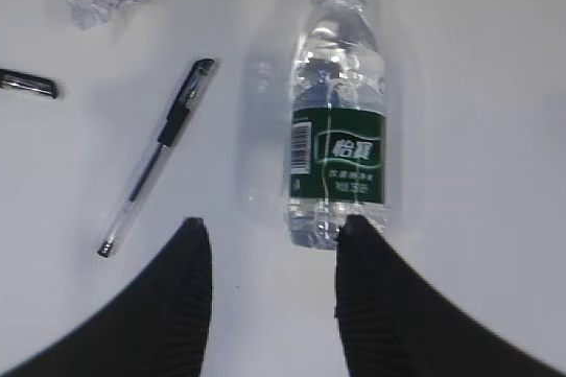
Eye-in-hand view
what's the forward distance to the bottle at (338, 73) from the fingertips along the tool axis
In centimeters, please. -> roughly 20 centimeters
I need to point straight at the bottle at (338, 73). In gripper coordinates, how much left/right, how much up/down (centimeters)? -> right 4 centimeters, then down 3 centimeters
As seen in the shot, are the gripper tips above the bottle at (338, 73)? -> no
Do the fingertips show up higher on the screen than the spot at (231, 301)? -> yes
